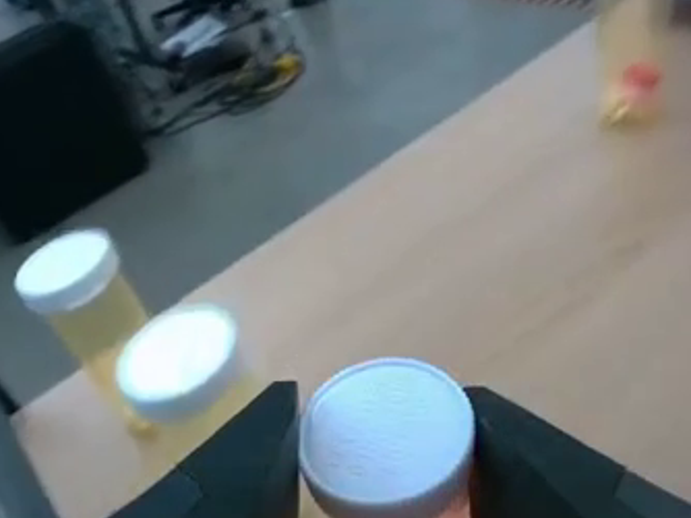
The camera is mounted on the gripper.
> Wider than 1cm? I mean the cap at (178, 361).
Yes
> Could you estimate how far the cap at (178, 361) is from the camera? Measure in cm. Answer in a sentence.
I'd estimate 13.4cm.
> The cap at (178, 361) is how far from the pink bottle at (389, 417)? Measure in cm. Answer in a sentence.
It's about 5.4cm.
